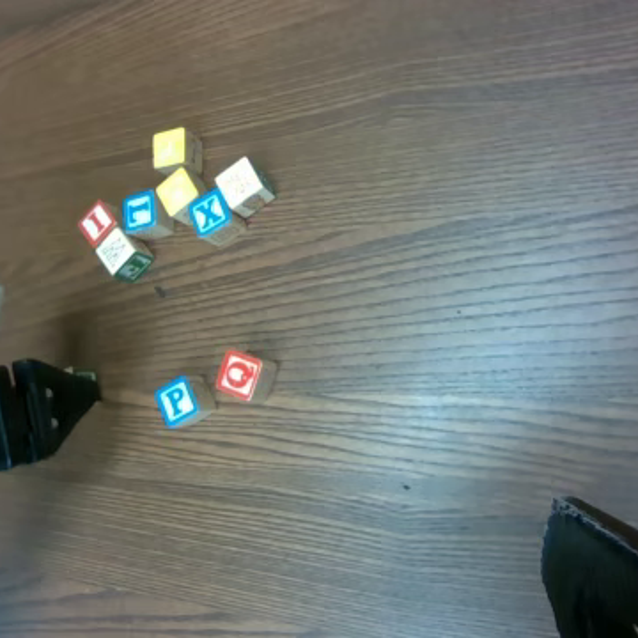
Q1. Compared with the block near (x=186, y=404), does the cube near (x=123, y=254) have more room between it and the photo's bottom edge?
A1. Yes

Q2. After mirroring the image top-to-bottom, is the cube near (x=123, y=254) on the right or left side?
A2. Left

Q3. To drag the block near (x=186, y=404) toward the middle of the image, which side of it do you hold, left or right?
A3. Right

